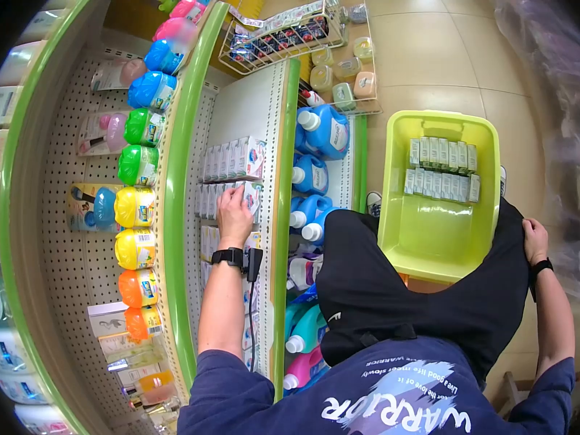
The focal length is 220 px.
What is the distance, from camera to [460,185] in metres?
0.646

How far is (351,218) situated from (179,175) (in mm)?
388

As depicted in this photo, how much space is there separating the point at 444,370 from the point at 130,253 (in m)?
0.479

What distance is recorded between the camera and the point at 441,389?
165mm

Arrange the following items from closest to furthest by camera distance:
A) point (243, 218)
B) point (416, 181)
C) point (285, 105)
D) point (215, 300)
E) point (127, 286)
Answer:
point (127, 286)
point (215, 300)
point (243, 218)
point (285, 105)
point (416, 181)

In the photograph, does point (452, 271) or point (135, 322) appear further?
point (452, 271)

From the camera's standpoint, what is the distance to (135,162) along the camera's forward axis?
0.279 m

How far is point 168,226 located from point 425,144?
815 millimetres

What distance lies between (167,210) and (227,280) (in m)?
0.164

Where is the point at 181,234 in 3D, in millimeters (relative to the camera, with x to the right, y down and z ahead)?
(-164, 24, 306)

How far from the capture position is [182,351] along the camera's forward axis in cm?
31.7

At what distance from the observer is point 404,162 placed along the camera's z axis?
2.614 ft

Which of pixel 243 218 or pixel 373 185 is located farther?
pixel 373 185

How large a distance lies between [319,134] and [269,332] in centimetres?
61.6

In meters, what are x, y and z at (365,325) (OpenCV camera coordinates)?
(0.132, 0.191, 0.346)

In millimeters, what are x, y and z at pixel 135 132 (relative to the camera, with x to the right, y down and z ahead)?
(-263, -146, 290)

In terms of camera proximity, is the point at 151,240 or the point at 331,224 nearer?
the point at 151,240

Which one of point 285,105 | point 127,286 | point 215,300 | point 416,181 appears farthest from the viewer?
point 416,181

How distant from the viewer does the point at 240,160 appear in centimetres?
51.6

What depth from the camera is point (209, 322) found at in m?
0.333

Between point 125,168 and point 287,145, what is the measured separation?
370mm

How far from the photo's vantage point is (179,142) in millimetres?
305

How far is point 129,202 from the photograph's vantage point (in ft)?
0.913
